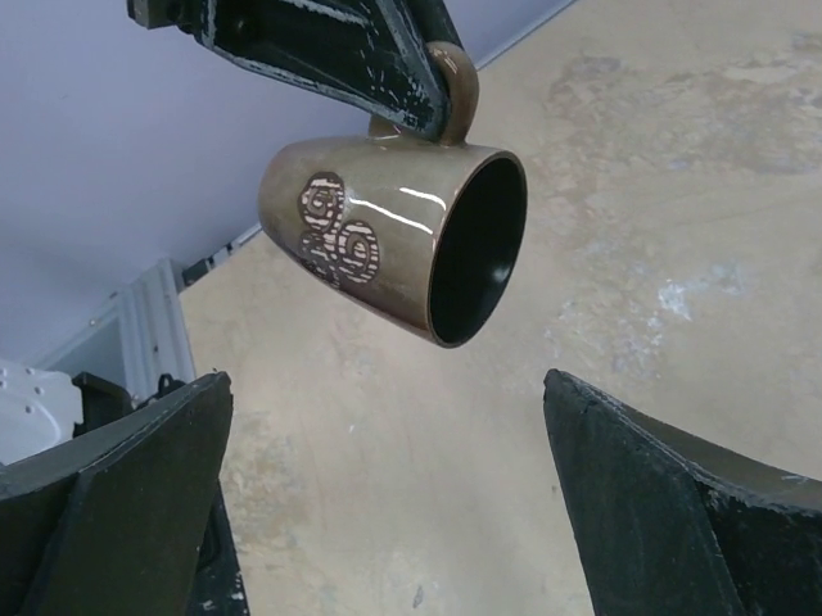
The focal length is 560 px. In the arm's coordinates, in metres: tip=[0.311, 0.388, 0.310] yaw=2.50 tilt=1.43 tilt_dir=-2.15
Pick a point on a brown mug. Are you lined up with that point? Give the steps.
Brown mug: pixel (392, 208)
Going straight down, the gripper lands at: (571, 581)
Offset right in the picture: about 0.010 m, ignoring height (the point only appears left of the landing spot because of the viewpoint)
Offset up in the picture: about 0.056 m
Picture right, in the arm's axes = (cos(yaw), sin(yaw)) = (cos(2.50), sin(2.50)) = (-0.801, 0.598)
Picture up, in the arm's axes = (-sin(yaw), cos(yaw)) = (-0.598, -0.801)
Move = offset right * picture right + offset up * picture up = 0.010 * (-0.801, 0.598) + 0.056 * (-0.598, -0.801) = (-0.041, -0.039) m
New position = tip + move = (0.311, 0.388) + (-0.041, -0.039) = (0.270, 0.349) m
Distance to move = sqrt((-0.041)^2 + (-0.039)^2) = 0.057 m
Lined up (within 0.02 m)? 0.057 >= 0.02, so no
